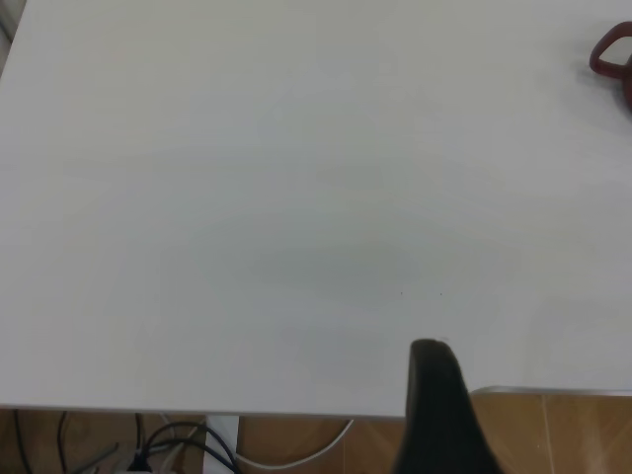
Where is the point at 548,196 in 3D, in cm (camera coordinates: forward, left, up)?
(53.9, -20.0, 4.3)

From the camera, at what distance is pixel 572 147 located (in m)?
0.56

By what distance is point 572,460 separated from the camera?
50.67 inches

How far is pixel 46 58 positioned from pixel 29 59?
0.02 metres

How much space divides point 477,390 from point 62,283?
35.0 cm

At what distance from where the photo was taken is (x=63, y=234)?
0.53 metres

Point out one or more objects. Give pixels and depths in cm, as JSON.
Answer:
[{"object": "red cup", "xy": [614, 58], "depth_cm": 59.9}]

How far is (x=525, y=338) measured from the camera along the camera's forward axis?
0.49 meters

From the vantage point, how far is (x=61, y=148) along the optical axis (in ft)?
1.87

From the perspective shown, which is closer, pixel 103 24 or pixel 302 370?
pixel 302 370

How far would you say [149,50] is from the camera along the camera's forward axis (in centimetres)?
61.8

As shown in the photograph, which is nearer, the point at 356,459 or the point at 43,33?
the point at 43,33

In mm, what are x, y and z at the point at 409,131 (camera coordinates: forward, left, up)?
(570, -81, 106)

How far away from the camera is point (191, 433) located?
1.38 meters

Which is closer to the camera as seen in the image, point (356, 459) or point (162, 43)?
point (162, 43)

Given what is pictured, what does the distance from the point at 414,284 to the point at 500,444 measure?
94.3 cm

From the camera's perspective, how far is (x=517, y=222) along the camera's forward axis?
1.733ft

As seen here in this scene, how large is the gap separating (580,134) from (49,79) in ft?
1.69
